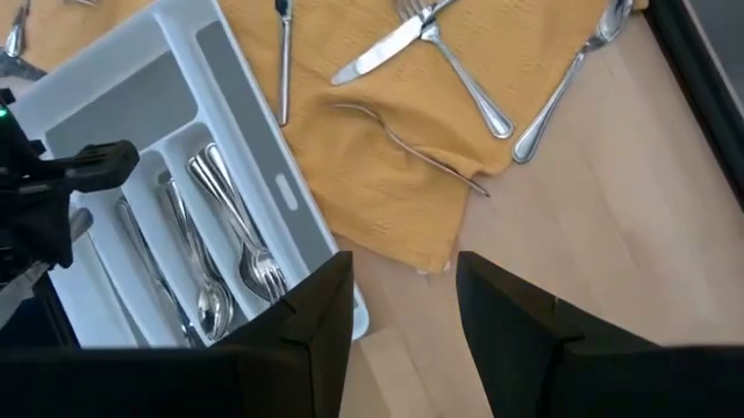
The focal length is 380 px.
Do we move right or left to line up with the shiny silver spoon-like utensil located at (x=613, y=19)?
I'm going with right.
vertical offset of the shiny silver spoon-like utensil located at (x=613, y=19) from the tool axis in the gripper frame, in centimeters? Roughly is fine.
Go 10 cm up.
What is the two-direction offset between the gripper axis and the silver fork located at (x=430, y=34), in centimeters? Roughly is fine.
Move the gripper 5 cm right and 9 cm up.
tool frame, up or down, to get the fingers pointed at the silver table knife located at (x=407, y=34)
Go up.
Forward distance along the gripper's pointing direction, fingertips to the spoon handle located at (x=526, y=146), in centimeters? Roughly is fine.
27 cm along the approach axis.
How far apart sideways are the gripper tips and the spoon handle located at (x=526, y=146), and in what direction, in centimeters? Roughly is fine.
Should be 14 cm right.
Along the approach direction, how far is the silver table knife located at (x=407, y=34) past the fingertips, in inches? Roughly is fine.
Looks like 13 in.
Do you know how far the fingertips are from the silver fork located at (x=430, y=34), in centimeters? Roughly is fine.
I'd put it at 33 cm.
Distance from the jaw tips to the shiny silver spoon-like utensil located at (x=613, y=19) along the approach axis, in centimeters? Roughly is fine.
Estimated 29 cm.
